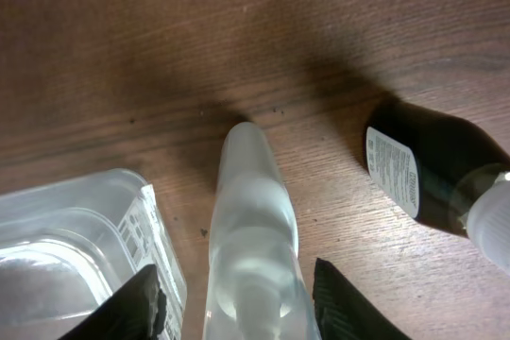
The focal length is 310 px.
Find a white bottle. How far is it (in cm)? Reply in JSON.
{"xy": [259, 310], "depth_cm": 7.5}
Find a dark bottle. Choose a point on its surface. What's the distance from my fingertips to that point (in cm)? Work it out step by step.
Where the fingertips would meet: pixel (223, 281), depth: about 9.5 cm
Dark bottle: pixel (441, 168), depth: about 11.9 cm
Forward = object depth - fingertip depth = 11.9 - 9.5 = 2.4 cm
Right of the fingertips: about 8.5 cm
Down from the fingertips: about -3.5 cm
Total distance = sqrt(forward^2 + right^2 + down^2) = sqrt(2.4^2 + 8.5^2 + (-3.5)^2) = 9.5 cm
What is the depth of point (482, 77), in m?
0.173
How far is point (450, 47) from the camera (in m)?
0.168
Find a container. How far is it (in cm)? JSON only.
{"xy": [24, 274], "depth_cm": 23.7}
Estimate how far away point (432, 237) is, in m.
0.212
